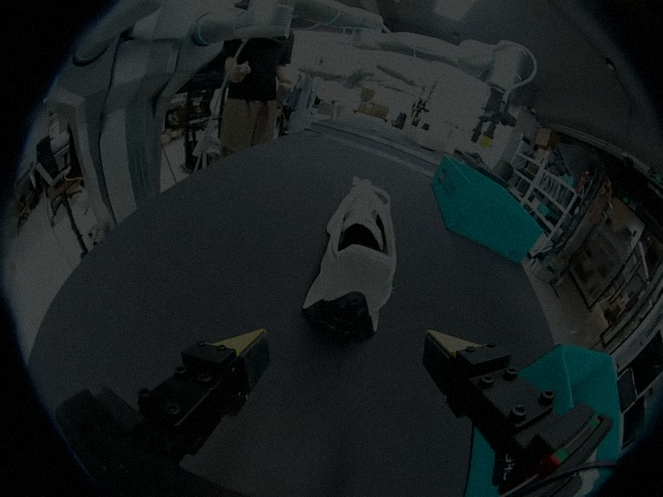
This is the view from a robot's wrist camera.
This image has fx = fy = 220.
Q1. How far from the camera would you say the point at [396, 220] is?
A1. 0.49 m

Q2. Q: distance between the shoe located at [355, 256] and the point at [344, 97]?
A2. 4.71 m

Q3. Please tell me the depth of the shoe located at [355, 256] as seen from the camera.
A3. 0.19 m

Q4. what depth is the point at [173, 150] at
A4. 2.22 m

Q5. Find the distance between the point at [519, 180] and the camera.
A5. 3.35 m

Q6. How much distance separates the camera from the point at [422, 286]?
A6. 0.34 m

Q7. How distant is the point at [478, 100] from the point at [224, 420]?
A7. 5.20 m

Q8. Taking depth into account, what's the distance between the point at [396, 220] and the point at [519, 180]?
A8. 4.78 m

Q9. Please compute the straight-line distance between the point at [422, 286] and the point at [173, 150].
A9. 3.71 m

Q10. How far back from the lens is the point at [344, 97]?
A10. 3.62 m

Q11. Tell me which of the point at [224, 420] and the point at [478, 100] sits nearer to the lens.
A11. the point at [224, 420]

